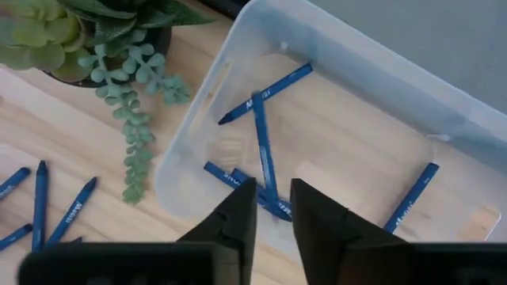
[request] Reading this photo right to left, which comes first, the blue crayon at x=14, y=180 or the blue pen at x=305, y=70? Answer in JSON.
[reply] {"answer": "the blue pen"}
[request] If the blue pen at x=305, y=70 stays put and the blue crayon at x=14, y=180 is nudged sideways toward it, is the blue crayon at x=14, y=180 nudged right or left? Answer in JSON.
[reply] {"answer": "right"}
